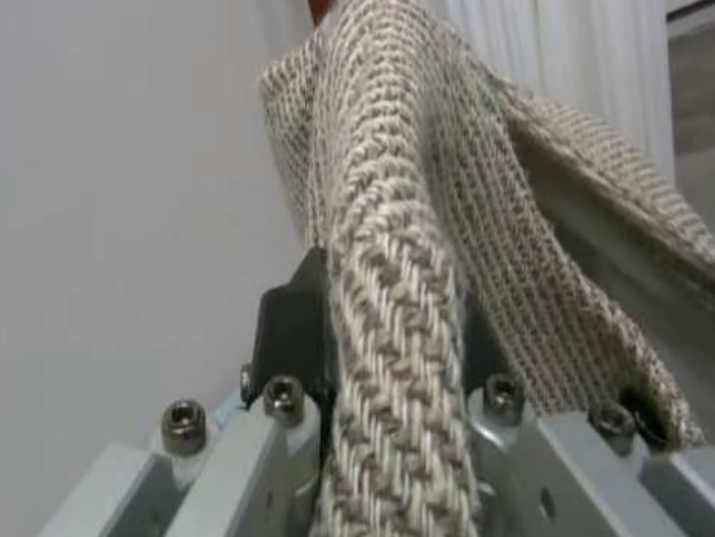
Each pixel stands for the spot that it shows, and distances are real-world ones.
Can you estimate how far the point at (190, 11) is from the point at (472, 102)? Round it. Answer: 0.71 meters
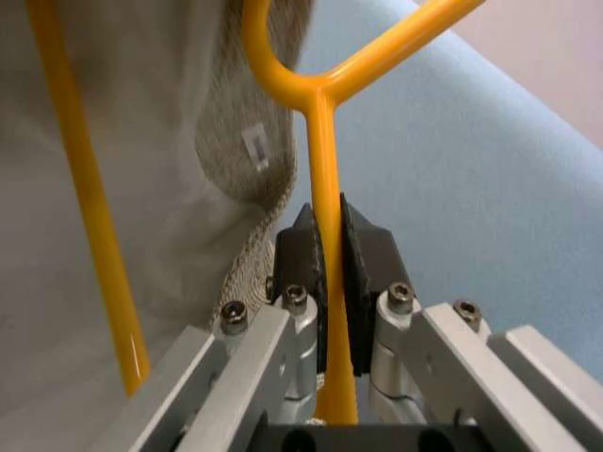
Can you estimate how far the point at (589, 227) is from the point at (443, 287)? Round it. Answer: 0.19 meters
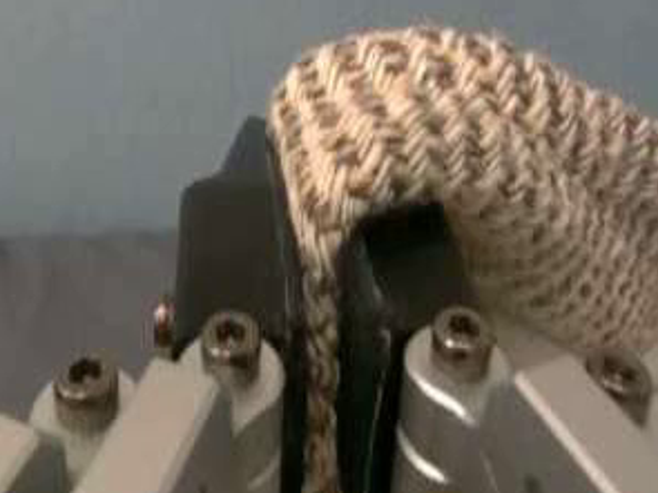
Can you estimate how far the point at (315, 168) is from the knit at (520, 215)? Round it. Answer: 0.03 meters
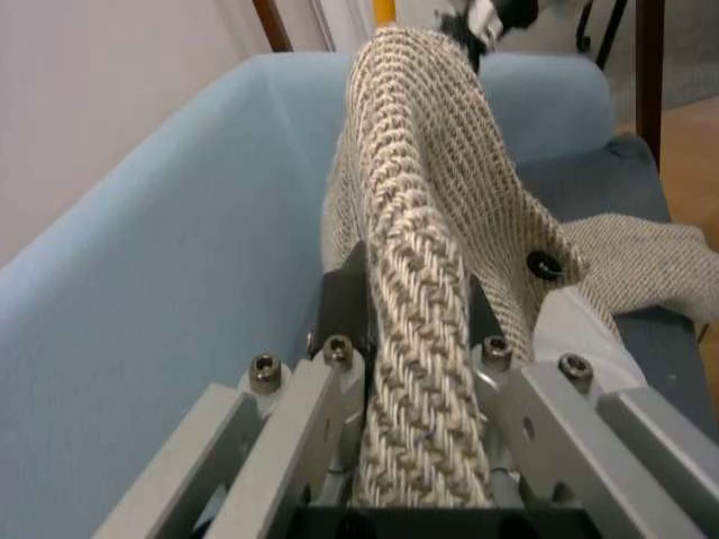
Can you estimate how far the point at (210, 155) is from the point at (120, 57)? Round it. Answer: 0.23 meters
